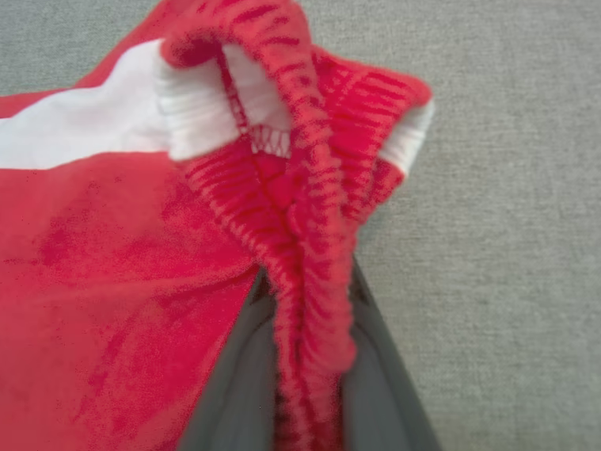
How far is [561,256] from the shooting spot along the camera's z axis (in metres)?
0.12

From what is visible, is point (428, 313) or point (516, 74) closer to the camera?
point (428, 313)

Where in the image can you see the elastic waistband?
(308, 181)

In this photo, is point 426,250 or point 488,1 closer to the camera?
point 426,250

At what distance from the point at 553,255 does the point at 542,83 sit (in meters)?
0.07

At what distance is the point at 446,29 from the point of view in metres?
0.15

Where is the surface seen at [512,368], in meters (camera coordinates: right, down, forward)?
(0.065, 0.044, 0.115)

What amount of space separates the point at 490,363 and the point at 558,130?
87mm

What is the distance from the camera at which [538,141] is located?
135mm

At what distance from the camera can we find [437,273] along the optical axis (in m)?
0.13

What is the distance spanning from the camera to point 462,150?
0.14 metres

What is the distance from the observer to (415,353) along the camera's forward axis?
0.12 metres

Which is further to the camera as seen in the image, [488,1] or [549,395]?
[488,1]

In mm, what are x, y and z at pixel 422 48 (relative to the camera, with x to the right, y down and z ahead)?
(49, -72, 154)

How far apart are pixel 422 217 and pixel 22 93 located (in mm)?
174

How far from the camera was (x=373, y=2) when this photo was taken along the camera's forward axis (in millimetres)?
165

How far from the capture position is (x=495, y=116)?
140mm
